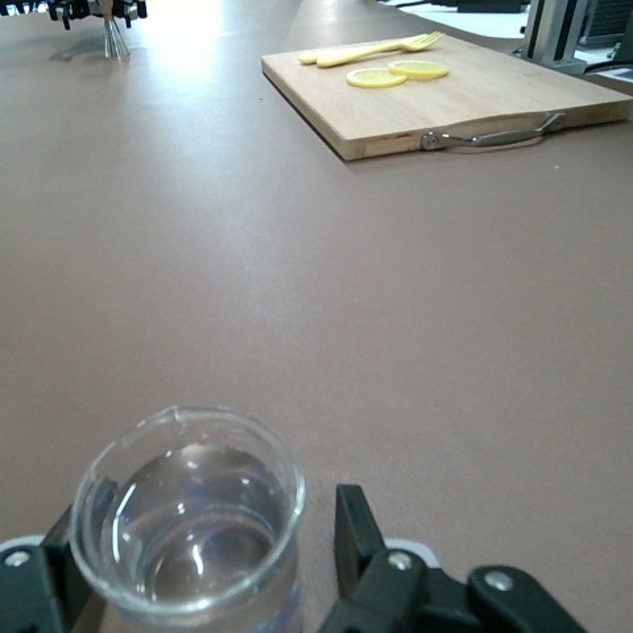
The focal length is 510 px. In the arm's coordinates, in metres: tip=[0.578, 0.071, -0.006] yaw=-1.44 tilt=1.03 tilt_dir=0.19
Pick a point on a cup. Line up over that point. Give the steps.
Cup: at (186, 511)
Spot straight below the gripper: (228, 504)
Error right in the picture ≈ -0.009 m
Error up in the picture ≈ -0.011 m
Picture right, in the arm's axes = (cos(yaw), sin(yaw)) = (cos(-1.44), sin(-1.44)) = (0.130, -0.991)
Picture up, in the arm's axes = (-sin(yaw), cos(yaw)) = (0.991, 0.130)
Move = error right × picture right + error up × picture up = -0.009 × (0.130, -0.991) + (-0.011) × (0.991, 0.130) = (-0.012, 0.007) m
New position = tip + move = (0.578, 0.071) + (-0.012, 0.007) = (0.566, 0.078) m
Distance to move = √((-0.012)² + 0.007²) = 0.014 m
Lined up to begin with (within 0.02 m)? 0.014 < 0.02, so yes
